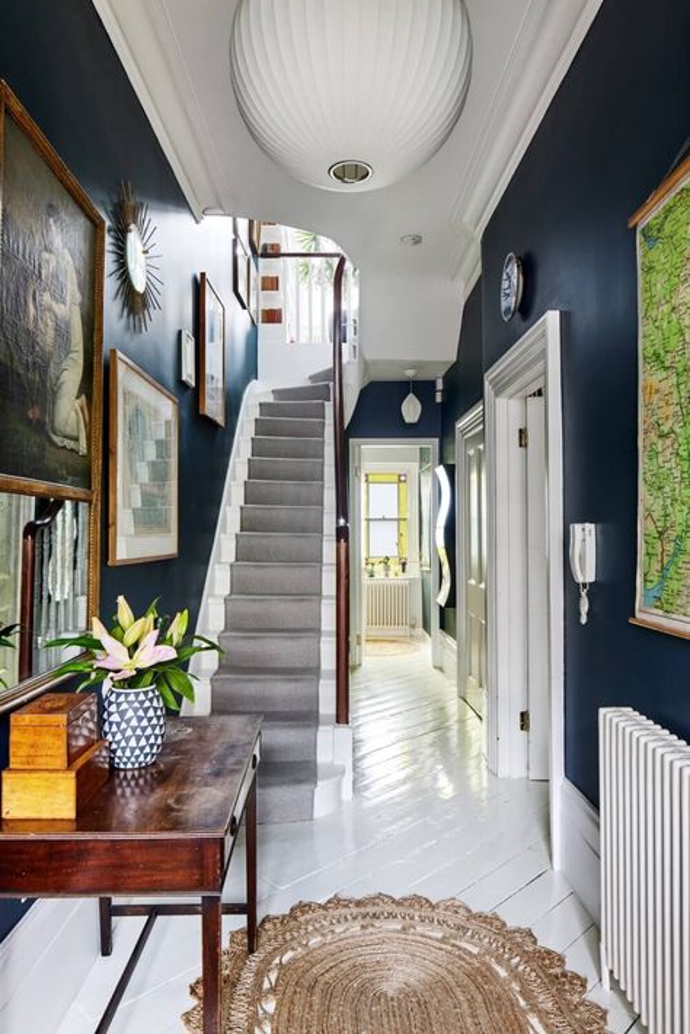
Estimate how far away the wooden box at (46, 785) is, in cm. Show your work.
Edges: (0, 805), (109, 771)
True span ~ 22.8 cm
Apparent span = sqrt((109 - 0)**2 + (805 - 771)**2) = 114 px
Focal length ~ 650 px
Distance = focal length * true span / apparent span = 650 * 22.8 / 114 = 130.0 cm
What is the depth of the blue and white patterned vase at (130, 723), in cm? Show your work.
Edges: (133, 688), (133, 770)
True span ~ 19.7 cm
Apparent span = 770 - 688 = 82 px
Distance = focal length * true span / apparent span = 650 * 19.7 / 82 = 156.2 cm
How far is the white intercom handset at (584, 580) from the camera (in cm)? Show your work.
Edges: (582, 522), (582, 625)
True span ~ 33.9 cm
Apparent span = 625 - 522 = 103 px
Distance = focal length * true span / apparent span = 650 * 33.9 / 103 = 213.9 cm
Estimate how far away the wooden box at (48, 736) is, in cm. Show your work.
Edges: (8, 731), (99, 731)
True span ~ 18.2 cm
Apparent span = 99 - 8 = 91 px
Distance = focal length * true span / apparent span = 650 * 18.2 / 91 = 130.0 cm
